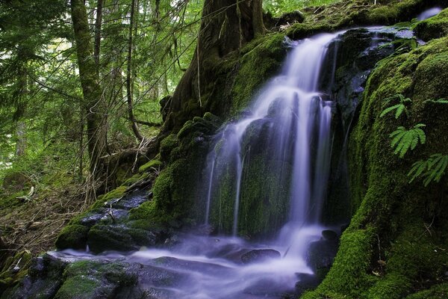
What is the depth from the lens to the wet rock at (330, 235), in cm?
368.2
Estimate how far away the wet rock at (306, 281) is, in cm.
300.0
